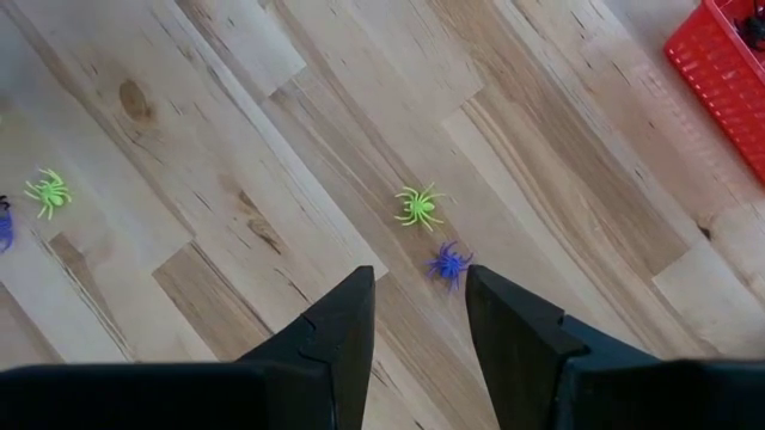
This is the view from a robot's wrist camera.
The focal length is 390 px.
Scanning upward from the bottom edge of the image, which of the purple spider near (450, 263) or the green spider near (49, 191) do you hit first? the purple spider
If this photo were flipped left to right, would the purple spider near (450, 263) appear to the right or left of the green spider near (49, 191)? left
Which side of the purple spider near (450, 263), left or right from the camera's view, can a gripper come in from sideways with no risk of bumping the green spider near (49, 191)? right
